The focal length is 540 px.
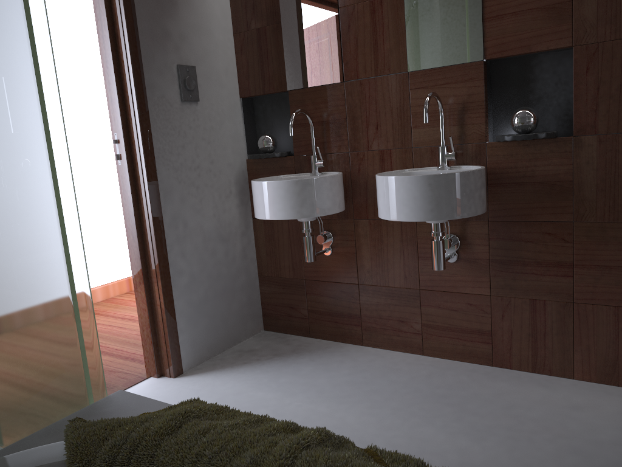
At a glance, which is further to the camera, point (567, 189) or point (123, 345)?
point (123, 345)

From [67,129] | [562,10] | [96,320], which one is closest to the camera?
[562,10]

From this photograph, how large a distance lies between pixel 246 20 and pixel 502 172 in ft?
4.82

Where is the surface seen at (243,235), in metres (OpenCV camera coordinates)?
(-0.36, 0.01, 2.86)

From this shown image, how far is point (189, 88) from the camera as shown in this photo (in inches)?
97.9

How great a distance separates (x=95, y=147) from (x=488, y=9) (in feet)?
9.50

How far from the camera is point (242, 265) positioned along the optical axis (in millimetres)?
2857

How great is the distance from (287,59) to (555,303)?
1621 millimetres

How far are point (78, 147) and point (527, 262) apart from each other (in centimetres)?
306

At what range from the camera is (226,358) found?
2665 mm

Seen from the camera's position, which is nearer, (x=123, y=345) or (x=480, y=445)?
(x=480, y=445)

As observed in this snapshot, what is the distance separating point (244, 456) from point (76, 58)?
11.8 feet

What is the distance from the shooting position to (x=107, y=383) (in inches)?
97.3

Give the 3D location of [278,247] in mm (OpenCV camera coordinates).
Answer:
(-172, 72, 2849)

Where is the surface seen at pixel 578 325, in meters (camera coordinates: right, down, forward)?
(1.04, 0.36, 2.09)

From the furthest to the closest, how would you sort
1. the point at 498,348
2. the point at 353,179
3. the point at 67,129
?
the point at 67,129
the point at 353,179
the point at 498,348

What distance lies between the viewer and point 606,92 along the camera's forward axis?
1.90 m

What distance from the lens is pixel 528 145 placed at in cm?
207

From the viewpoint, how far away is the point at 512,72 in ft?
7.09

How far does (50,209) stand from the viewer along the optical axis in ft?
3.92

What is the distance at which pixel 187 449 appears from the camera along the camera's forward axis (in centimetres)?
93

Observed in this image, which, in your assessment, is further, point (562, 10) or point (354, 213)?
point (354, 213)

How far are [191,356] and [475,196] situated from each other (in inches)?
59.2
